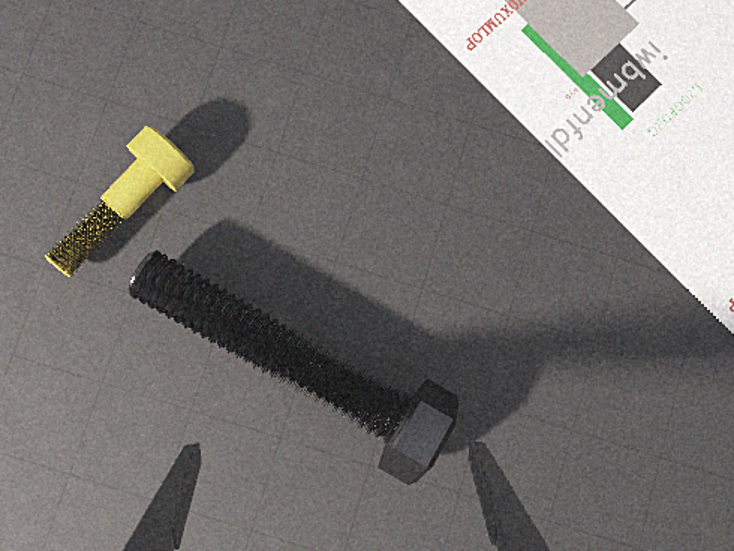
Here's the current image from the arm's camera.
1. What's the z-distance of the point at [571, 80] from the camera in m?
0.230 m
2. The point at [599, 280] — depth in m?
0.220 m
3. Looking at this photo, what's the depth of the point at [474, 428] in m?
0.210 m
4. So how far away from us is the bolt at pixel [279, 352] in this picture in m?
0.192 m
5. what is distance of the point at [303, 147] to the camera
I need it in m.
0.221 m
6. Let me know the depth of the point at [77, 38]. I need it in m.
0.223 m
7. i need the depth for the point at [170, 21]
I need it in m.
0.225 m
